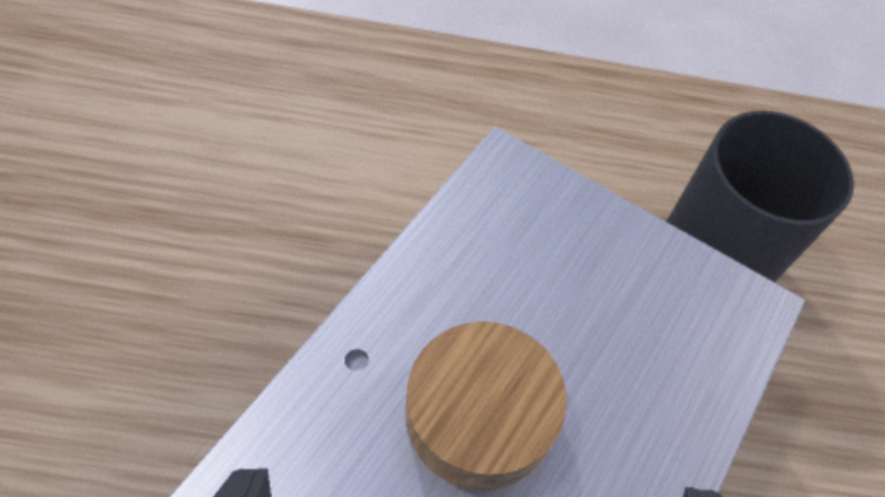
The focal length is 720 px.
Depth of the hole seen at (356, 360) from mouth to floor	0.4 cm
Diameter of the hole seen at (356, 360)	0.7 cm
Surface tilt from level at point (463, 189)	0°
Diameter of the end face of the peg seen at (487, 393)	4.1 cm
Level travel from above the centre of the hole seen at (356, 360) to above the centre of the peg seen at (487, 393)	3.7 cm
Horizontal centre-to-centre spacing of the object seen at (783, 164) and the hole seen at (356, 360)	15.9 cm
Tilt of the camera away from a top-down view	33°
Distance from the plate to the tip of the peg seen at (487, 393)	1.5 cm
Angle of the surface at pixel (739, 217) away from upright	0°
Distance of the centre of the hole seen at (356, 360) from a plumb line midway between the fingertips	5.3 cm
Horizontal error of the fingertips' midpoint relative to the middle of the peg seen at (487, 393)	3.0 cm
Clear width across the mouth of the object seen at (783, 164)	4.6 cm
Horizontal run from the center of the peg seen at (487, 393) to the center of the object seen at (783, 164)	13.9 cm
